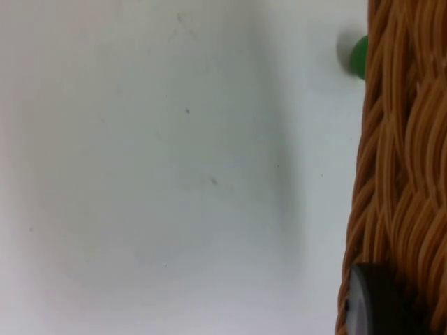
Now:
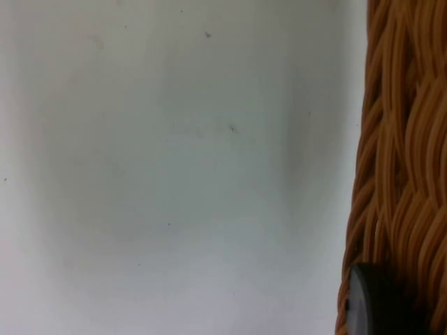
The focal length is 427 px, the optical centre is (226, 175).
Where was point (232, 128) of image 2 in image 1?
[213, 182]
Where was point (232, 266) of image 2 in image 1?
[225, 304]
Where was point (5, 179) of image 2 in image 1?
[30, 230]
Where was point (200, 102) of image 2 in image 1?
[185, 161]
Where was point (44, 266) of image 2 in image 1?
[60, 305]
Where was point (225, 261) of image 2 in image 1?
[218, 300]
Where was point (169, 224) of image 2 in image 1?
[165, 266]
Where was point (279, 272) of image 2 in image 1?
[270, 310]
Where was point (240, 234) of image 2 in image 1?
[229, 274]
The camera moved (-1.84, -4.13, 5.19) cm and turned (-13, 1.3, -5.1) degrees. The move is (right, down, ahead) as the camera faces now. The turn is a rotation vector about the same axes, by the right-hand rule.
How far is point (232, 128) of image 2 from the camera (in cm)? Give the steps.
Match in image 1: (213, 182)
Lens distortion: small
With the camera's turn undone = (213, 182) rotated by (13, -1.3, 5.1) degrees = (207, 82)
Parallax in y = 82 - 128 = -46 px
Pixels from centre = 82 - 175 = -93 px
Depth = (focal length * move down - pixels from centre * move ahead) / parallax = (427 * (-4.13) - (-93) * 5.19) / (-46) = (-1763.51 - (-482.67)) / (-46) = -1280.84 / (-46) = 27.8 cm
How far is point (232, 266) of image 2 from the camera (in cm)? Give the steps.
Match in image 1: (225, 304)
Lens distortion: small
With the camera's turn undone = (225, 304) rotated by (13, -1.3, 5.1) degrees = (209, 203)
Parallax in y = 203 - 266 = -63 px
Pixels from centre = 203 - 175 = 28 px
Depth = (focal length * move down - pixels from centre * move ahead) / parallax = (427 * (-4.13) - 28 * 5.19) / (-63) = (-1763.51 - 145.32) / (-63) = -1908.83 / (-63) = 30.3 cm
